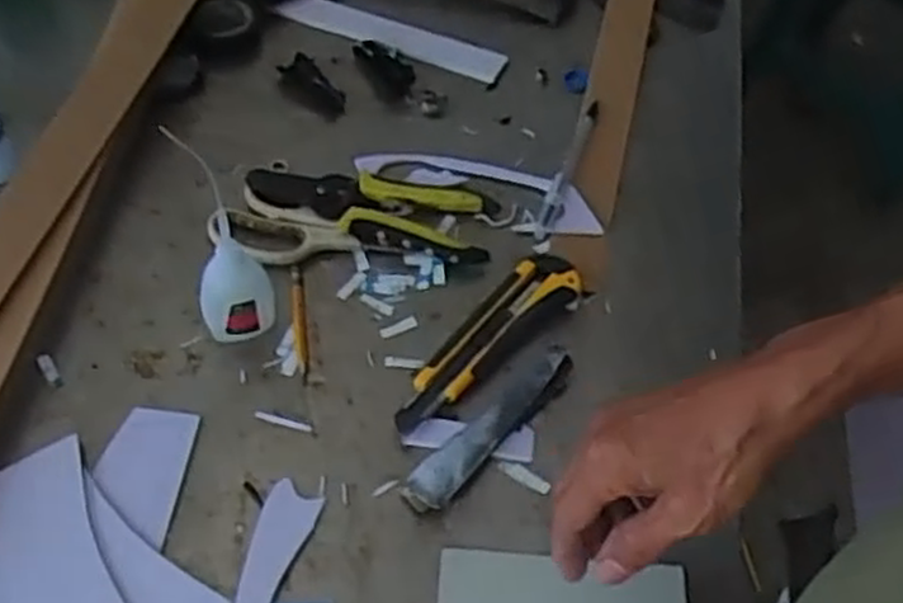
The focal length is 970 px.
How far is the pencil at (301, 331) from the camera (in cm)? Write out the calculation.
Edge pixels: (294, 266), (305, 383)
Real size across the view ~ 7.6 cm
Size in pixels = sqrt((305 - 294)**2 + (383 - 266)**2) = 118 px
Distance = focal length * real size / size in pixels = 970 * 7.6 / 118 = 62.5 cm
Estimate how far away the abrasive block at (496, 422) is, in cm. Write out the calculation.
Edge pixels: (410, 507), (566, 351)
Real size across the view ~ 13.4 cm
Size in pixels = sqrt((566 - 410)**2 + (507 - 351)**2) = 221 px
Distance = focal length * real size / size in pixels = 970 * 13.4 / 221 = 58.8 cm
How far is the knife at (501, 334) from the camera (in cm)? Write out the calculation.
Edge pixels: (394, 420), (575, 269)
Real size across the view ~ 15.2 cm
Size in pixels = sqrt((575 - 394)**2 + (420 - 269)**2) = 236 px
Distance = focal length * real size / size in pixels = 970 * 15.2 / 236 = 62.5 cm
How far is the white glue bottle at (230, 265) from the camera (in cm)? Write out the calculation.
Edge pixels: (175, 135), (221, 344)
Real size across the view ~ 13.3 cm
Size in pixels = sqrt((221 - 175)**2 + (344 - 135)**2) = 214 px
Distance = focal length * real size / size in pixels = 970 * 13.3 / 214 = 60.3 cm
